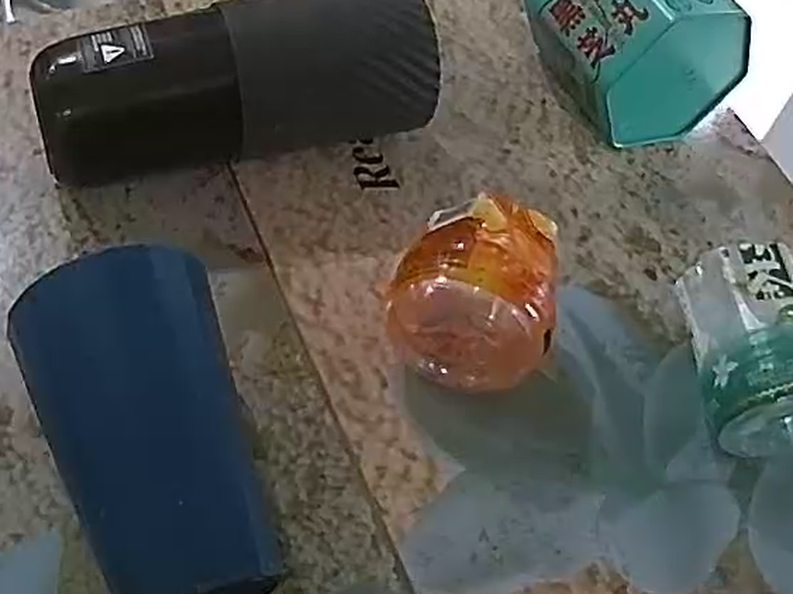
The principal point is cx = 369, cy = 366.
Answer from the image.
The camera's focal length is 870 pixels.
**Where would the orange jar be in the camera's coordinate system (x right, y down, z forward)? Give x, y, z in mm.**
(43, -17, 315)

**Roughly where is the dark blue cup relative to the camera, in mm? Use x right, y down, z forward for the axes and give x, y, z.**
(-65, 24, 260)

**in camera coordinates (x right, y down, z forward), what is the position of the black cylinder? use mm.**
(-52, -118, 351)

